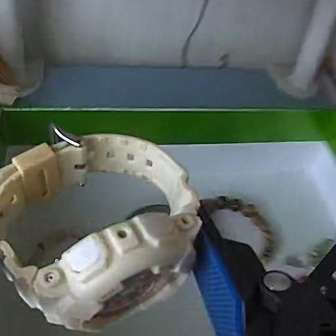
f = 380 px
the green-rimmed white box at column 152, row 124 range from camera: 26.6cm
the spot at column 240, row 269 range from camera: 8.6cm
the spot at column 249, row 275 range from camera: 8.4cm
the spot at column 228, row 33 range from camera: 44.9cm
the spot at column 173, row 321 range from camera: 23.2cm
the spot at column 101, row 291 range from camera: 8.3cm
